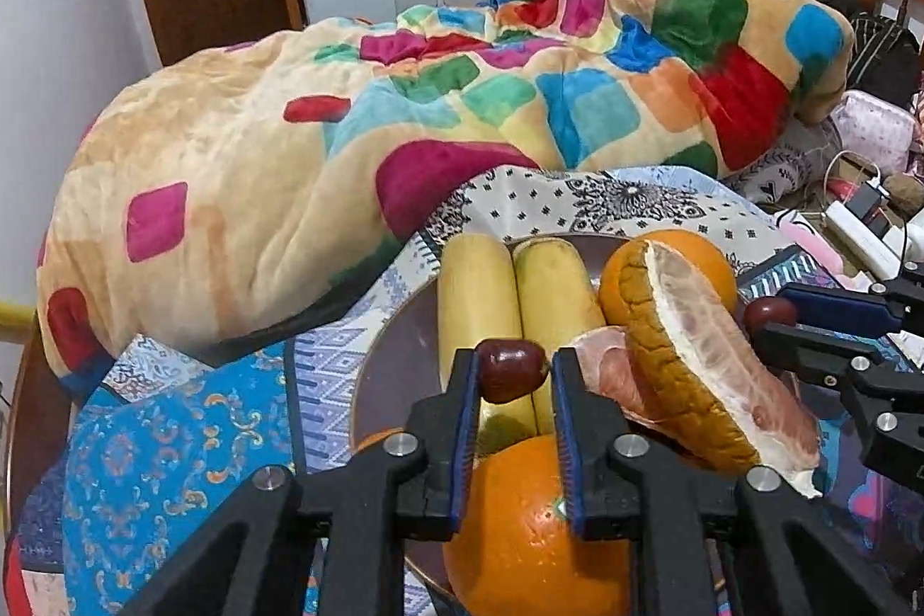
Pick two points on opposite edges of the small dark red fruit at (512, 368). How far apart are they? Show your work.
True span ≈ 1.8 cm
Edges: (509, 338), (516, 399)
Span in the image = √((516 − 509)² + (399 − 338)²) = 61 px
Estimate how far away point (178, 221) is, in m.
0.344
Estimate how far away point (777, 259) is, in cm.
24.4
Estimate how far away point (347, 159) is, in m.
0.360
